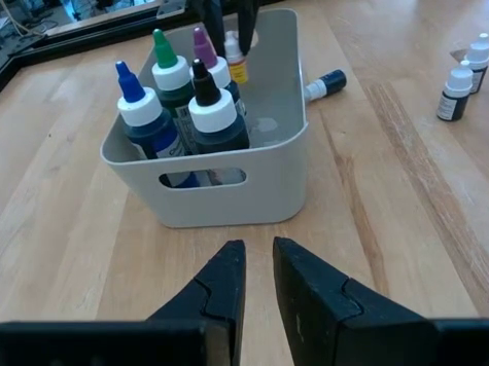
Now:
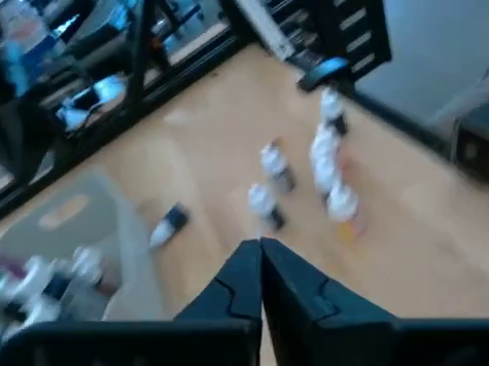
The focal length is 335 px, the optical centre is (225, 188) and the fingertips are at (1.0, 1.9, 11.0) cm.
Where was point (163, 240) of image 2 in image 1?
[314, 96]
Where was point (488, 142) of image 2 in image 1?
out of view
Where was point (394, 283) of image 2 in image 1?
out of view
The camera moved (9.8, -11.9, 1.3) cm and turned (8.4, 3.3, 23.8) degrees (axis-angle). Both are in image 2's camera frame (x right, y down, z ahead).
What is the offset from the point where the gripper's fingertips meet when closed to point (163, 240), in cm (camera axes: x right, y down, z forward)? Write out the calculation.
Same point in image 1: (314, 96)
Lens distortion: small
Corrected for the turn = (314, 96) rotated by (-8.4, -3.3, -23.8) degrees = (259, 124)
Disparity in y = 124 - 240 = -116 px
Pixels from centre = 124 - 188 = -64 px
Depth = (focal length * move down - pixels from centre * move ahead) / disparity = (335 * (-11.9) - (-64) * 1.3) / (-116) = (-3986.5 - (-83.2)) / (-116) = -3903.3 / (-116) = 33.6 cm
Right of the camera = (x - centre x) * depth / focal length = (163 - 225) * 33.6 / 335 = -6.2 cm
Down from the camera = (y - centre y) * depth / focal length = (240 - 188) * 33.6 / 335 = 5.2 cm
Offset = (right, down, depth) - fingertips = (-6.2, 5.2, 33.6) - (1.0, 1.9, 11.0) = (-7.2, 3.3, 22.6) cm
Between the fingers? no
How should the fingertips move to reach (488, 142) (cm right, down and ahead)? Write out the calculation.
Same point in image 1: out of view, so can't triangulate
Depth ~ 19.4 cm
Right of the camera ~ 15.5 cm
Down from the camera ~ -2.7 cm
Offset = (right, down, depth) - fingertips = (15.5, -2.7, 19.4) - (1.0, 1.9, 11.0) = (14.5, -4.6, 8.4) cm
Between the fingers? no
